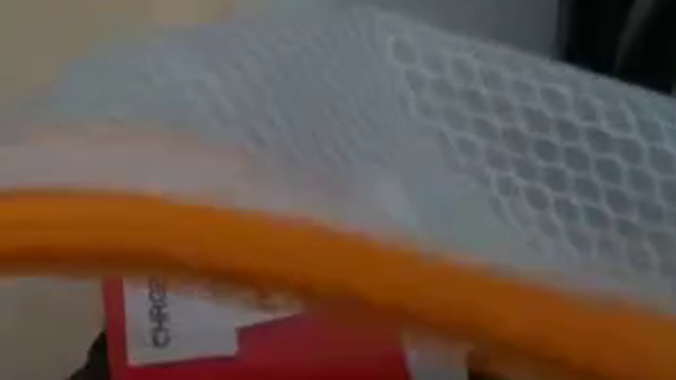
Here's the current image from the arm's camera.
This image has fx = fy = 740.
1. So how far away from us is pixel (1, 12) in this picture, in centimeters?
~18.6 cm
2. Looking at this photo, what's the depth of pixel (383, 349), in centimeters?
~7.8 cm
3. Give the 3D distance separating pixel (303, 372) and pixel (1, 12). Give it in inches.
~6.0 in
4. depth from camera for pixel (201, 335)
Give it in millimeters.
~76 mm
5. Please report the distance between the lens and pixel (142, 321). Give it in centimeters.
~7.6 cm
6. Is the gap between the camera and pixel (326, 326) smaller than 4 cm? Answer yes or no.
no
